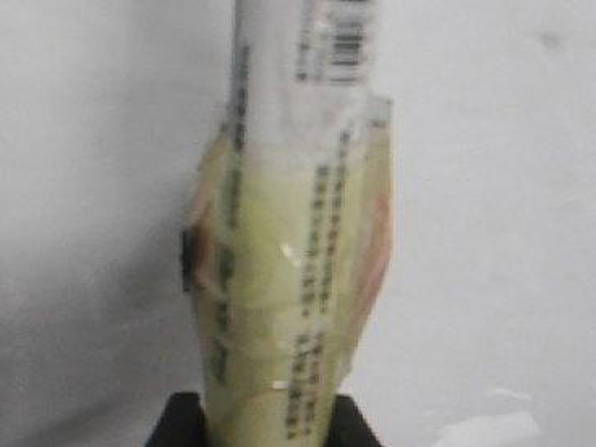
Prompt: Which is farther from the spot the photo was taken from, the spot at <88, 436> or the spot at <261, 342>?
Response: The spot at <88, 436>

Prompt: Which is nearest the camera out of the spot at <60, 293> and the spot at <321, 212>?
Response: The spot at <321, 212>

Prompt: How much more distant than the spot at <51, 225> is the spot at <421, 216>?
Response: 0.8 in

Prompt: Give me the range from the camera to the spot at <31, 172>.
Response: 5.2 in

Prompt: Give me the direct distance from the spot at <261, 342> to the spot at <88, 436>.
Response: 3.2 in

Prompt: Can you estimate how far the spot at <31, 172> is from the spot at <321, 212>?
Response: 2.7 in

